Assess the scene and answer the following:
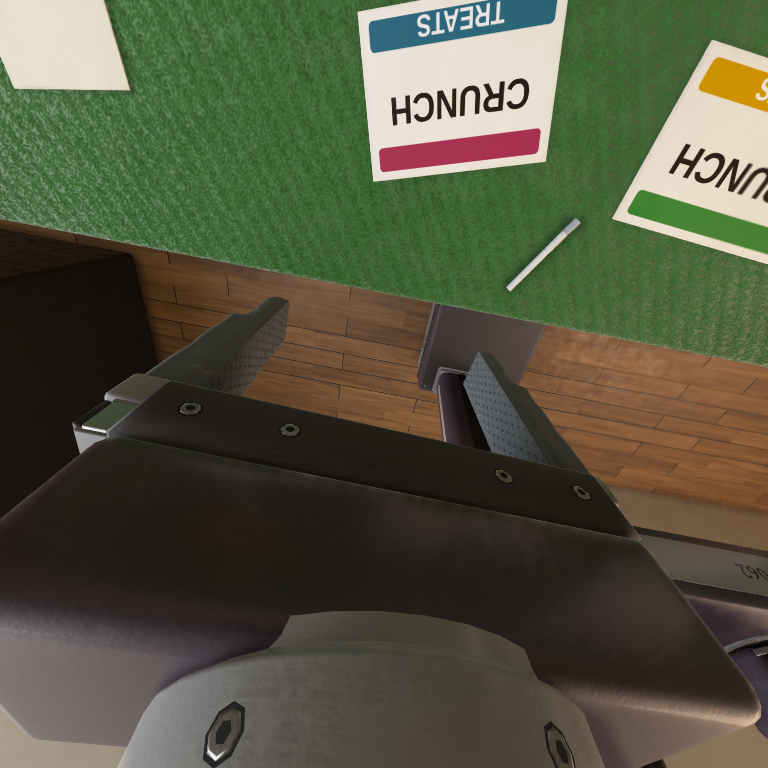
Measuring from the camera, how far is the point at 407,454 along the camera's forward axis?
2.82 inches

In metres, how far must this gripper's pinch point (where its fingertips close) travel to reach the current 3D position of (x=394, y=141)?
0.489

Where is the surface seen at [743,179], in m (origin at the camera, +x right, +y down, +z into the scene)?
(0.565, -0.321, 0.493)

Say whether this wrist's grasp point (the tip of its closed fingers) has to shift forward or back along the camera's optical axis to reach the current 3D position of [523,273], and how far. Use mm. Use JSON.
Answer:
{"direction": "forward", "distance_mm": 399}

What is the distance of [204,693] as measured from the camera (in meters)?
0.032

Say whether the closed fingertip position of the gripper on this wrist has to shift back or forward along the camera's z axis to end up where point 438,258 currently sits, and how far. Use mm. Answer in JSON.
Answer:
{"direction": "forward", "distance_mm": 408}

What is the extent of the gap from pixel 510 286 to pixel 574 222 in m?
0.137

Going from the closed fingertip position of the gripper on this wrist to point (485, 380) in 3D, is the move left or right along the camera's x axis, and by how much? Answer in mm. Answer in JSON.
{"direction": "right", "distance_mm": 55}

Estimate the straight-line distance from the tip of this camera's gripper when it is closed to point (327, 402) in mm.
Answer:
1529

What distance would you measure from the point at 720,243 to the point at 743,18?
29.0 centimetres

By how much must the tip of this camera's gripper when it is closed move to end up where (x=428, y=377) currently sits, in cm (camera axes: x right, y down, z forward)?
(18.1, -0.3, 108.6)

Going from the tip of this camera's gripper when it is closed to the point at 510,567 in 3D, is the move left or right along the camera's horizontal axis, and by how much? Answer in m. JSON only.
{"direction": "right", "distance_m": 0.022}

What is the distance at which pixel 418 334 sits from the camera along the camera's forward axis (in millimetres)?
1436

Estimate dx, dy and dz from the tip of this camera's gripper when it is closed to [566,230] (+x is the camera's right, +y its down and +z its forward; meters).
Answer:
(0.316, -0.242, 0.357)

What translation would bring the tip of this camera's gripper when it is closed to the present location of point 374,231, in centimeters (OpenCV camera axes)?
(-1.6, -25.8, 39.4)

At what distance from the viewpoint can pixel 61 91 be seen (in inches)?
20.14

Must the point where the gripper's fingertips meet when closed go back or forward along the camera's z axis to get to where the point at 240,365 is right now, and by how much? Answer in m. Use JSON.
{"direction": "back", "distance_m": 0.066}

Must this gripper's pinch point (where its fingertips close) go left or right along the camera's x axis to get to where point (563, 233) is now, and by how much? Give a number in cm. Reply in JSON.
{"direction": "right", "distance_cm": 31.2}

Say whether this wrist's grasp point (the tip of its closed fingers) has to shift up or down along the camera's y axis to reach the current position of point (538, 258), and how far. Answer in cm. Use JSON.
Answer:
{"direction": "up", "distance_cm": 20.4}
